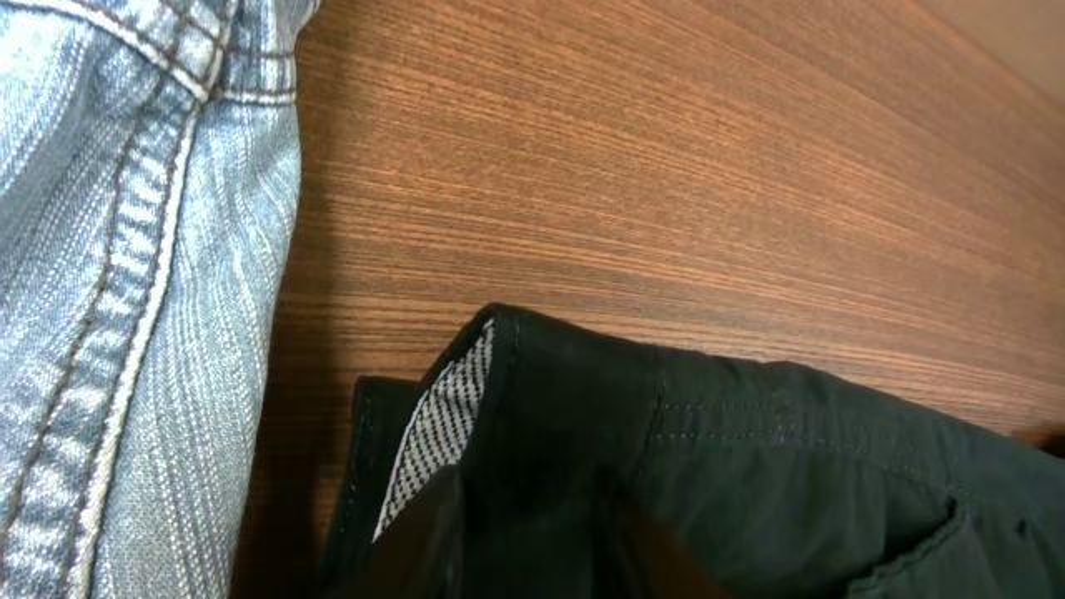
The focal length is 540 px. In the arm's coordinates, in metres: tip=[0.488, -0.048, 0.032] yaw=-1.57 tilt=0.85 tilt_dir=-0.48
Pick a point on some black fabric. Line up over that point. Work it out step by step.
Black fabric: at (834, 493)
Where the gripper would land: (511, 489)
Gap right in the picture ≈ 0.113 m
Gap up in the picture ≈ -0.005 m
Picture right, in the arm's axes = (cos(yaw), sin(yaw)) = (cos(-1.57), sin(-1.57)) = (0.001, -1.000)
Picture up, in the arm's axes = (-sin(yaw), cos(yaw)) = (1.000, 0.001)
Move = gap right × picture right + gap up × picture up = 0.113 × (0.001, -1.000) + (-0.005) × (1.000, 0.001) = (-0.005, -0.113) m
Target = tip + move = (0.488, -0.048) + (-0.005, -0.113) = (0.483, -0.161) m
Length of the move = √((-0.005)² + (-0.113)²) = 0.113 m
Lined up before moving (within 0.02 m)? 0.113 ≥ 0.02, so no
